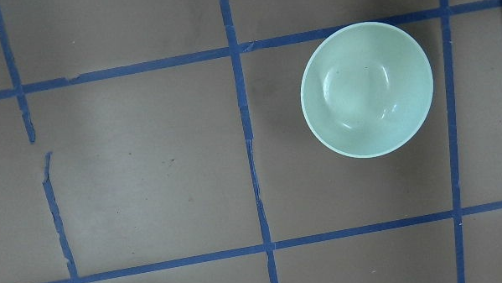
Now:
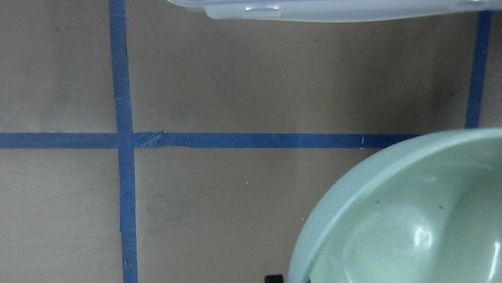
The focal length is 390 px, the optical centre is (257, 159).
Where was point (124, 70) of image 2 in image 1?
[227, 7]
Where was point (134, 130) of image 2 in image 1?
[238, 43]
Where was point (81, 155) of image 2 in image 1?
[211, 63]
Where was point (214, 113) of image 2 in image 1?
[282, 23]
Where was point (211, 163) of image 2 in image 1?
[285, 54]
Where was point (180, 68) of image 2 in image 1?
[258, 0]
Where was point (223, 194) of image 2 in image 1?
[295, 73]
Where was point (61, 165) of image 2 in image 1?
[200, 71]
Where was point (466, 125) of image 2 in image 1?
[440, 1]
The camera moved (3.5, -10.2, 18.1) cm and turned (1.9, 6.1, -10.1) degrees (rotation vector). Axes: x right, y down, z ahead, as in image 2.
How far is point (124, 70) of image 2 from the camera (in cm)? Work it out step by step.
Same point in image 1: (227, 7)
Lens distortion: small
Without the rotation = (227, 7) rotated by (-1.9, -6.1, 10.1) degrees = (212, 14)
Shift in x = 212 - 124 = 88 px
Pixels from centre = 212 - 257 = -45 px
Depth = (focal length * move right - pixels from centre * move ahead) / shift = (390 * 3.5 - (-45) * 18.1) / 88 = (1365 - (-814.5)) / 88 = 2179.5 / 88 = 24.8 cm
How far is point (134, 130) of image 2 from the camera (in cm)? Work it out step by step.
Same point in image 1: (238, 43)
Lens distortion: small
Without the rotation = (238, 43) rotated by (-1.9, -6.1, 10.1) degrees = (216, 51)
Shift in x = 216 - 134 = 82 px
Pixels from centre = 216 - 257 = -41 px
Depth = (focal length * move right - pixels from centre * move ahead) / shift = (390 * 3.5 - (-41) * 18.1) / 82 = (1365 - (-742.1)) / 82 = 2107.1 / 82 = 25.7 cm
